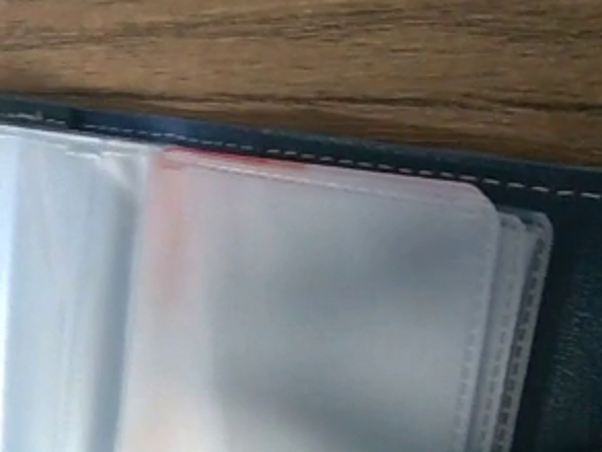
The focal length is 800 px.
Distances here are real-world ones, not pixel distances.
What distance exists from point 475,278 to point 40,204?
7.9 cm

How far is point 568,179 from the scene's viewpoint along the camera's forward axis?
0.336ft

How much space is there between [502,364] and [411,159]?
31 mm

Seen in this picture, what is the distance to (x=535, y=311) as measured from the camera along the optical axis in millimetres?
102

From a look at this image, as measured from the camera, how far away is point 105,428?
135 millimetres

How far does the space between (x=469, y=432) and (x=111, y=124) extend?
8.4cm

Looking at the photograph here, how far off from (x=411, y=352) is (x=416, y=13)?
1.84 inches

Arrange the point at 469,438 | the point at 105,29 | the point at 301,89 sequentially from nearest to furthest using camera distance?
the point at 469,438 < the point at 301,89 < the point at 105,29

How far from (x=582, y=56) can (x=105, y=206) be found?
0.075 metres

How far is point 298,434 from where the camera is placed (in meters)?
0.112

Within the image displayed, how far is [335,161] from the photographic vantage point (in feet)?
0.393

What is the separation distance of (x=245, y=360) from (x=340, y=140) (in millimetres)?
35

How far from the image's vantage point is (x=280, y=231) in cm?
11.2

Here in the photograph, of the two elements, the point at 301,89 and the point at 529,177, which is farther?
the point at 301,89

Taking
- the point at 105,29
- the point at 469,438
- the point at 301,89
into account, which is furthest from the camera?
the point at 105,29

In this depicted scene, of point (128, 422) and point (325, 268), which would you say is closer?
point (325, 268)

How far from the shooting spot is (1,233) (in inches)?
5.67

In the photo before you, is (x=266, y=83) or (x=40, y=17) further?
(x=40, y=17)

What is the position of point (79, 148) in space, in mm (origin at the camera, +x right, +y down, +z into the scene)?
(-38, -13, 136)

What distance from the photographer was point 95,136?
13.6 cm

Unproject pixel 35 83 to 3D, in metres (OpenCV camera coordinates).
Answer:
(-0.054, -0.029, 0.160)

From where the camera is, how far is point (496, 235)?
0.099m

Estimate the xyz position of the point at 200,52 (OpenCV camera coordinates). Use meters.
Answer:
(-0.017, -0.029, 0.136)
